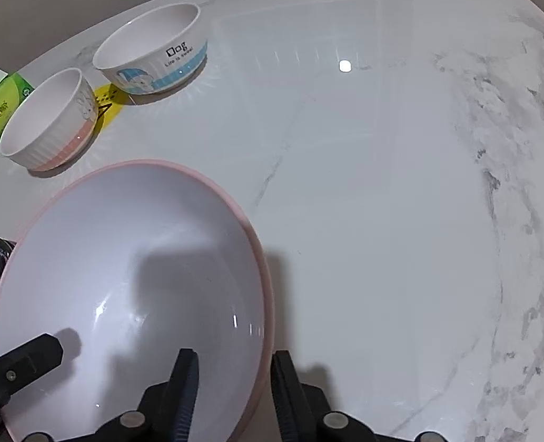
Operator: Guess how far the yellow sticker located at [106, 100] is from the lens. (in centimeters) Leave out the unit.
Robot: 32.3
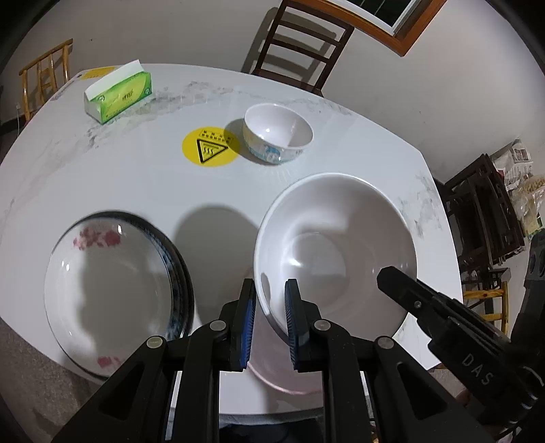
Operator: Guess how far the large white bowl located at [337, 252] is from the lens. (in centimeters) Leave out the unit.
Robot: 16.3
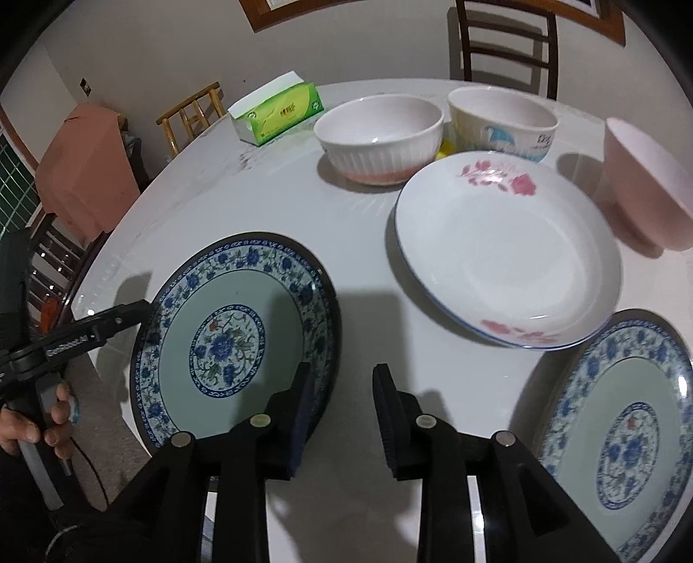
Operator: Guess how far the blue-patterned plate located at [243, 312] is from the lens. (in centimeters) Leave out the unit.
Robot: 19.1
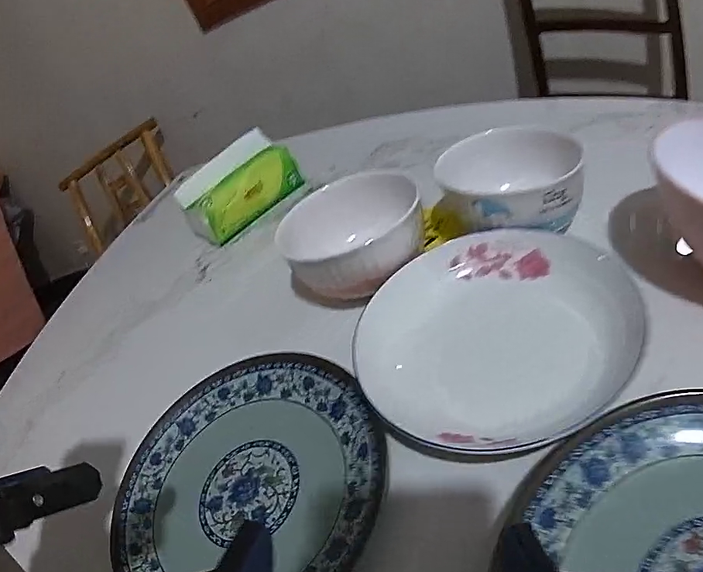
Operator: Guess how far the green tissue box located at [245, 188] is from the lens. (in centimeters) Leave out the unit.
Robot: 54.3
